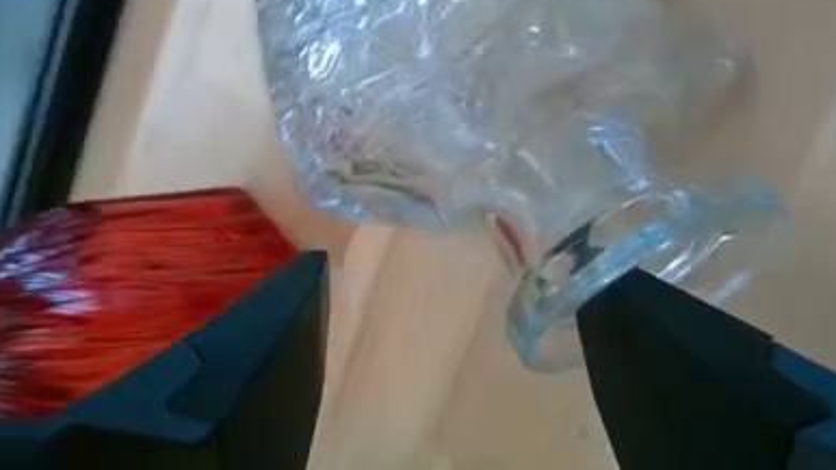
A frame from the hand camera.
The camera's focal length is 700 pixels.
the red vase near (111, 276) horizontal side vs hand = left
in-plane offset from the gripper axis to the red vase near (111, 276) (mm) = 79 to the left; 33 down
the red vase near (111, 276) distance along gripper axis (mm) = 58
